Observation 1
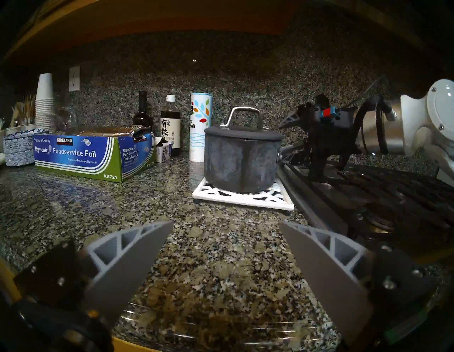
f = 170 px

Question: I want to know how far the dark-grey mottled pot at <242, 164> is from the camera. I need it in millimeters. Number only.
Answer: 291

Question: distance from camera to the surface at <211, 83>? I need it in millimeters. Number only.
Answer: 612

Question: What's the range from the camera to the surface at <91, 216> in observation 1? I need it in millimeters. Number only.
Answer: 230

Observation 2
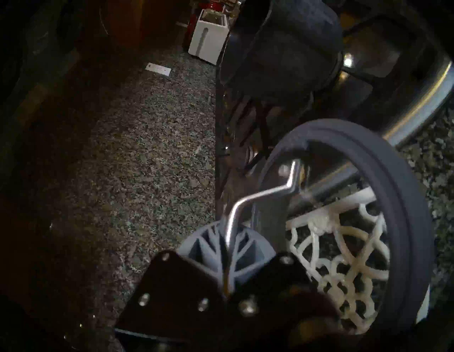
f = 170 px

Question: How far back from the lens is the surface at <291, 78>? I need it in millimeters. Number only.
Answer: 168

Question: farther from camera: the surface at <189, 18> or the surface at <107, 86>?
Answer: surface at <189, 18>

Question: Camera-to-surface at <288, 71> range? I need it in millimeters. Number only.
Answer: 159

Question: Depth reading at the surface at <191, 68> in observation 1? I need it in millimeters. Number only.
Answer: 596

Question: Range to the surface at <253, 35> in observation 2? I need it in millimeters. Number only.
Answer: 236

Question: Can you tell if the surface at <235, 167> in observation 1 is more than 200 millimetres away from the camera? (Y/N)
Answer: Y

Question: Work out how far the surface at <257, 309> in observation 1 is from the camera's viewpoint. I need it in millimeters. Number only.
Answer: 134

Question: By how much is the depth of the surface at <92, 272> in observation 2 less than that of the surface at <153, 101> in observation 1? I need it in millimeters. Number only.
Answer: 322

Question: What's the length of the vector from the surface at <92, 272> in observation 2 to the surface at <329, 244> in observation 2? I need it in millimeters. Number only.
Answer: 445

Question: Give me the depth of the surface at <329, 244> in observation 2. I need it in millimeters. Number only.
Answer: 157

